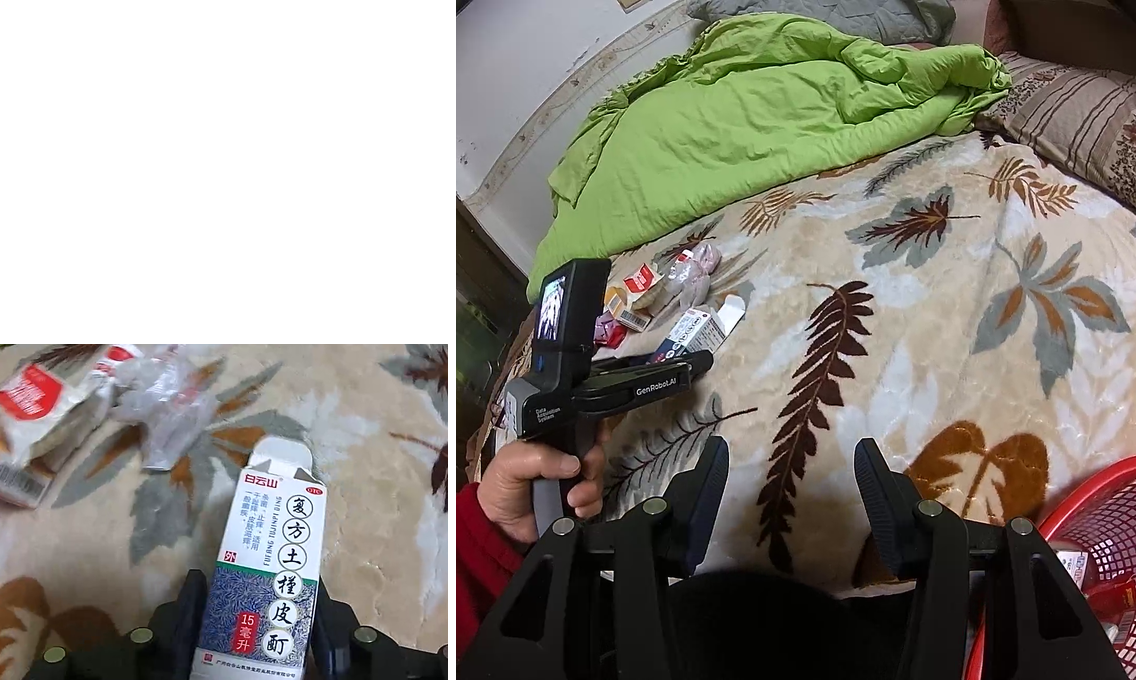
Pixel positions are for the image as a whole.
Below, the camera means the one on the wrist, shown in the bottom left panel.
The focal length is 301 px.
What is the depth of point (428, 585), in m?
0.13
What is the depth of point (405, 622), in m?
0.12
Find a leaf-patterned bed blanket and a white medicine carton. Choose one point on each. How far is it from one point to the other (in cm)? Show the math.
Leaf-patterned bed blanket: pixel (402, 469), depth ≈ 16.4 cm
White medicine carton: pixel (270, 567), depth ≈ 9.7 cm
Gap across the image ≈ 9.3 cm
Depth gap = 16.4 − 9.7 = 6.7 cm
Total distance = √(gap across the image² + depth gap²) = √(9.3² + 6.7²) = 11.5 cm
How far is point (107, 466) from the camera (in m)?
0.16
